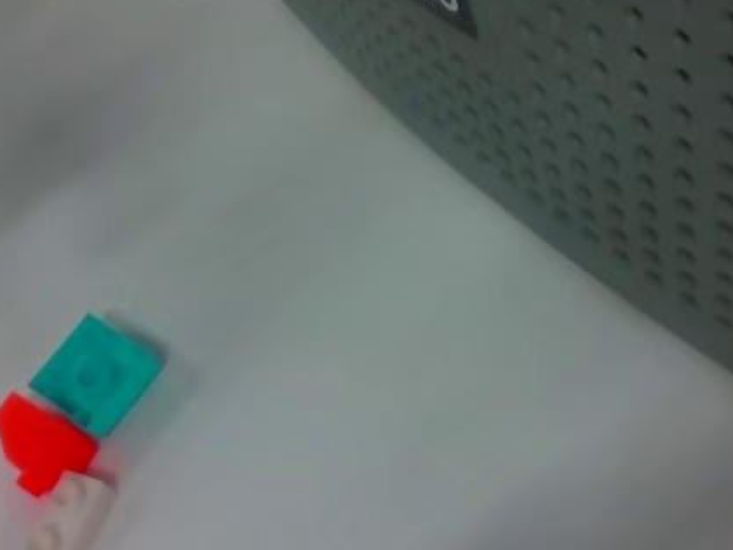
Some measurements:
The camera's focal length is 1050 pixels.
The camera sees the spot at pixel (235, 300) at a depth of 13.9in.
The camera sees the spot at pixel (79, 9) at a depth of 17.9in.
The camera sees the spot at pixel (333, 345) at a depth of 13.1in.
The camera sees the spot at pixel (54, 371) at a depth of 13.6in.
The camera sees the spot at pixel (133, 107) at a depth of 16.3in.
